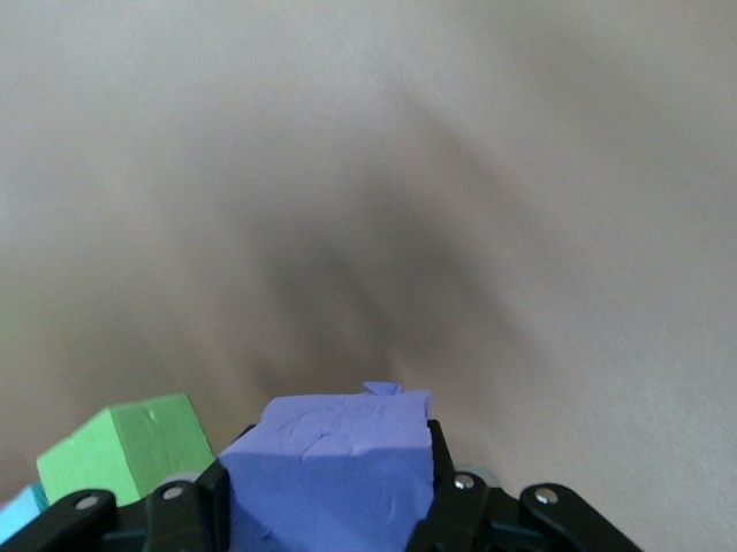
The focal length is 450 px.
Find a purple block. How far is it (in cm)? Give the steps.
Location: (331, 474)
Endpoints: (226, 467), (432, 467)
Size in the image = 432 - 226 = 206 px
True size ≈ 5.6 cm
Depth = focal length * true size / size in the image = 450 * 5.6 / 206 = 12.2 cm
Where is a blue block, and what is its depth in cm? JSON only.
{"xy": [21, 511], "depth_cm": 24.3}
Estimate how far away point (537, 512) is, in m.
0.100
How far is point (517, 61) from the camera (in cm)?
24.9
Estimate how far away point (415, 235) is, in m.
0.256
